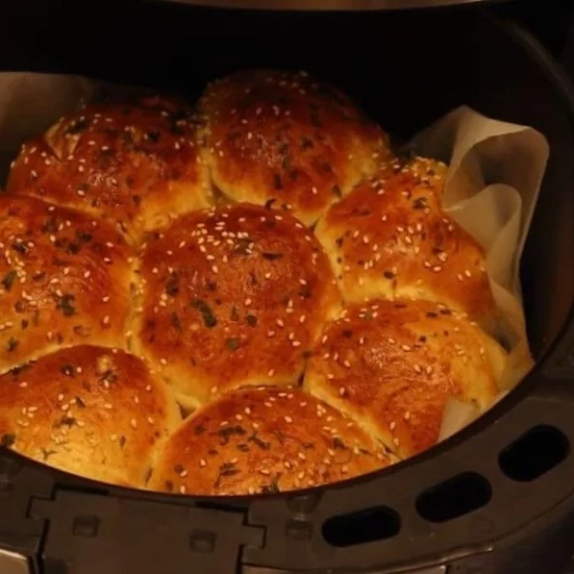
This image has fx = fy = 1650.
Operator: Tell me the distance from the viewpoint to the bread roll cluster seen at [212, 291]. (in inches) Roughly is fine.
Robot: 21 in
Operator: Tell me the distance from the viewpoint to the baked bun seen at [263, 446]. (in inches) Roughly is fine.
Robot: 19 in
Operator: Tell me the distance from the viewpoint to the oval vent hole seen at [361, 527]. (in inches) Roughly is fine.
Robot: 17 in
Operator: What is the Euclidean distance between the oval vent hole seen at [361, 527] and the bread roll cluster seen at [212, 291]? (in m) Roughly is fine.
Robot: 0.12 m
